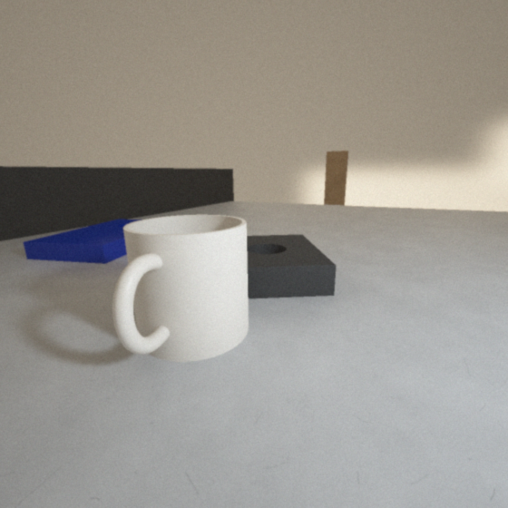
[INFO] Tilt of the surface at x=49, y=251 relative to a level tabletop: 90°
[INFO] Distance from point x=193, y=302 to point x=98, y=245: 29 cm
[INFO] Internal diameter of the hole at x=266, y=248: 5 cm
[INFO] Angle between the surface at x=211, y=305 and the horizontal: 90°
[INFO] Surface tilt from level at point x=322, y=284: 90°
